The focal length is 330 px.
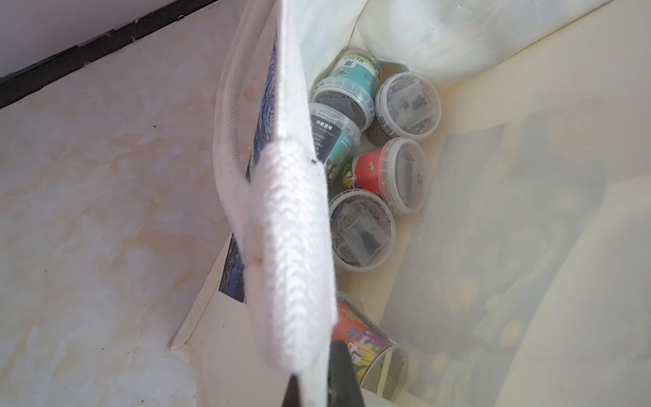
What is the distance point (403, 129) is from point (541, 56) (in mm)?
117

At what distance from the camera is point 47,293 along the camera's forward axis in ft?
0.937

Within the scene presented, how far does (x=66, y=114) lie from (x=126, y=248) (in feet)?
0.473

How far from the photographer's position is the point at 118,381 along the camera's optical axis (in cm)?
28.6

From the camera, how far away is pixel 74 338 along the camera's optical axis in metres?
0.284

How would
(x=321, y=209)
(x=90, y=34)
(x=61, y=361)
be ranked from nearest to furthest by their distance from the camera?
1. (x=321, y=209)
2. (x=61, y=361)
3. (x=90, y=34)

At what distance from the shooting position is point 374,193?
298mm

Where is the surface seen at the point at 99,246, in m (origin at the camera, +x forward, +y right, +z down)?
(0.301, -0.212, 0.037)

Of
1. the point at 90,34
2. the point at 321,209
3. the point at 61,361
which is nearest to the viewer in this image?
the point at 321,209

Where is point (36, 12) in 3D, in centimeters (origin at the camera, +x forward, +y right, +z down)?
(29.7, -28.2, -17.4)

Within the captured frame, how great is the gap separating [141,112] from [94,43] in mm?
102

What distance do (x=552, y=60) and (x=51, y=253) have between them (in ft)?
1.472

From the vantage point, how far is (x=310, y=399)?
0.072m

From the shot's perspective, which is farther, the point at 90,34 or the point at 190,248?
the point at 90,34

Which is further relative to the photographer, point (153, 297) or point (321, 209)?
point (153, 297)

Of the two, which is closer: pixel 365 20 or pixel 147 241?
pixel 365 20

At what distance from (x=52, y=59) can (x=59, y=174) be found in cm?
12.9

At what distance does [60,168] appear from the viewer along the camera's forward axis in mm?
306

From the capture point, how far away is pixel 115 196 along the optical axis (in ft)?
1.025

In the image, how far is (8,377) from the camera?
270 millimetres

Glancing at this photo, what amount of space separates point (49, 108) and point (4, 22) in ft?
0.257

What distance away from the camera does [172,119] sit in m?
0.339

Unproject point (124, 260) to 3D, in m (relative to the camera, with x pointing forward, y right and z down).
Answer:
(0.304, -0.190, 0.049)
